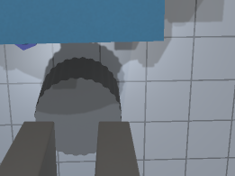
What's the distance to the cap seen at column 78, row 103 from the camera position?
15.3 centimetres
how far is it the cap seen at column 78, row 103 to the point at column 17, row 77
3.5 centimetres
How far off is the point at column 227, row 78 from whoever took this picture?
17.7 centimetres
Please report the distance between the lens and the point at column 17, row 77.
17.2 centimetres
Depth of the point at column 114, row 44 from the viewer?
16.8 centimetres
